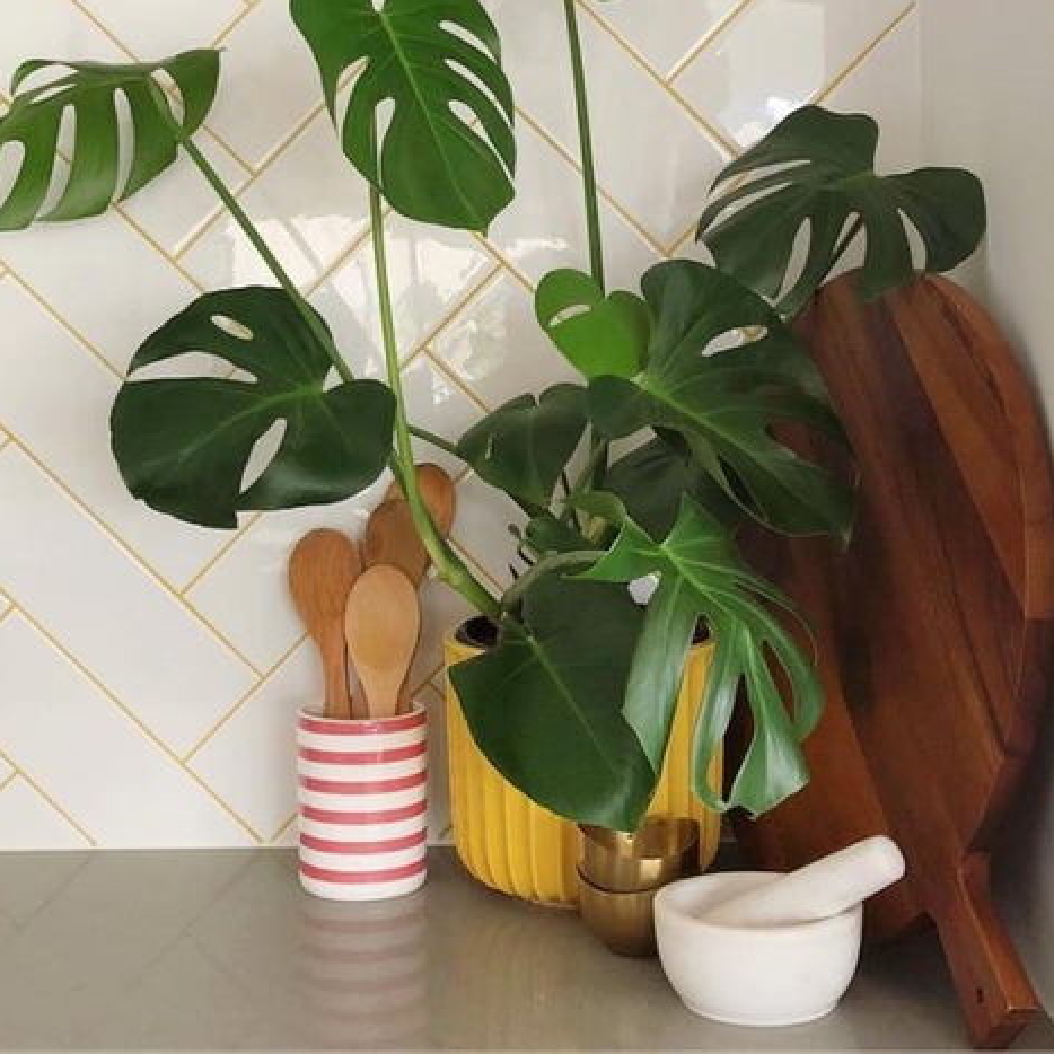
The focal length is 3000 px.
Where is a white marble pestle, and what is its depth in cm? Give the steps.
Pixel: (811, 888)
Edge pixels: (703, 921), (901, 858)
Apparent span = √((901 − 703)² + (921 − 858)²) = 208 px
Physical span ≈ 11.3 cm
Distance from the camera = focal length × physical span / apparent span = 3000 × 11.3 / 208 = 163.0 cm
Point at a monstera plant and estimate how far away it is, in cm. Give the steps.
Pixel: (624, 355)
Edge pixels: (199, 48), (813, 725)
Apparent span = √((813 − 199)² + (725 − 48)²) = 914 px
Physical span ≈ 52.1 cm
Distance from the camera = focal length × physical span / apparent span = 3000 × 52.1 / 914 = 171.0 cm
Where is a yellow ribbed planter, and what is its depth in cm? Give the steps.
Pixel: (536, 831)
Edge pixels: (454, 827), (718, 757)
Apparent span = √((718 − 454)² + (827 − 757)²) = 273 px
Physical span ≈ 16.2 cm
Distance from the camera = focal length × physical span / apparent span = 3000 × 16.2 / 273 = 178.0 cm
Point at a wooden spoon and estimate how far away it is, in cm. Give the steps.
Pixel: (326, 605)
Edge pixels: (319, 529), (337, 718)
Apparent span = √((337 − 319)² + (718 − 529)²) = 190 px
Physical span ≈ 11.8 cm
Distance from the camera = focal length × physical span / apparent span = 3000 × 11.8 / 190 = 186.3 cm
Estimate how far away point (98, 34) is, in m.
1.926
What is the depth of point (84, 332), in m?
1.919
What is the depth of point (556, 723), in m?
1.600
